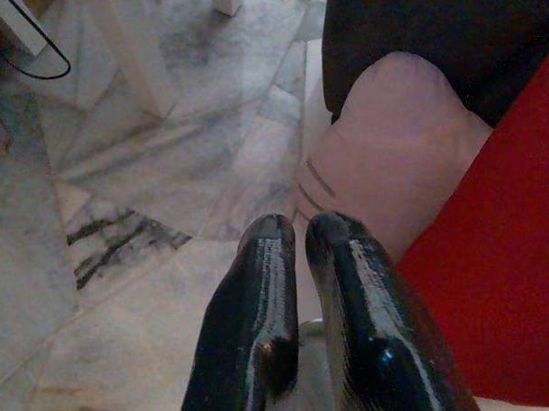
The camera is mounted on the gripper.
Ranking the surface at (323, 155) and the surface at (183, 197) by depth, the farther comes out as the surface at (183, 197).
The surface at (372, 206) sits 496 mm from the camera.
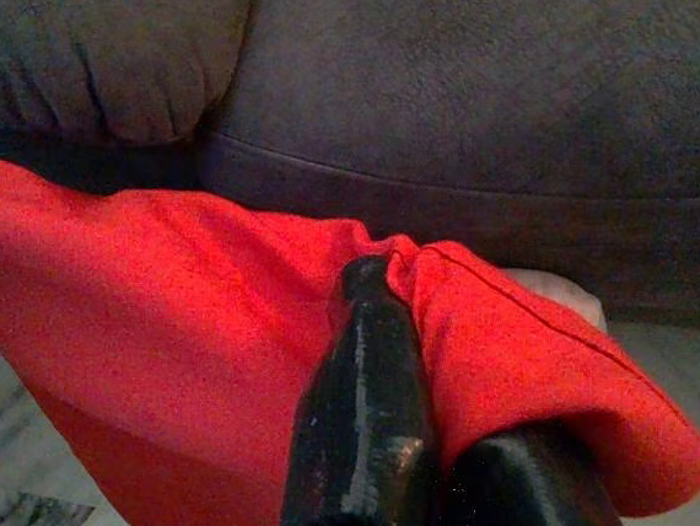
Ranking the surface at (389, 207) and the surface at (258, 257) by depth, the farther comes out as the surface at (389, 207).
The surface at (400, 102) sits 271 mm from the camera.
